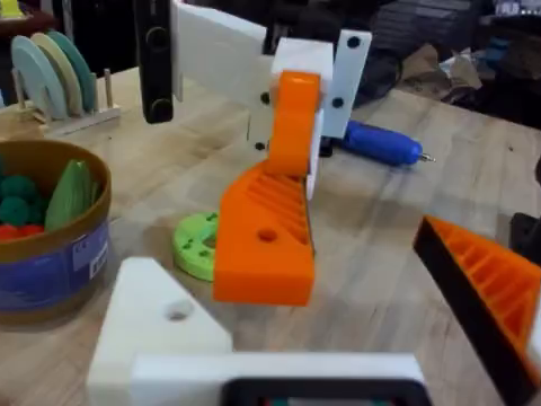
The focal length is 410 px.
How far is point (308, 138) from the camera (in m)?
0.20
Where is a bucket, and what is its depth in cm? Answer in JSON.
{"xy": [19, 271], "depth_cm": 26.8}
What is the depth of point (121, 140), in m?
0.58
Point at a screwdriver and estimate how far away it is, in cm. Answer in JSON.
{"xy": [380, 143], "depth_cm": 59.8}
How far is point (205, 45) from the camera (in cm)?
31.4
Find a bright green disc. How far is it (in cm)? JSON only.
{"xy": [194, 244], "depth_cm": 39.1}
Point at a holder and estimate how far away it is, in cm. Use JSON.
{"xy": [85, 121], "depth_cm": 58.9}
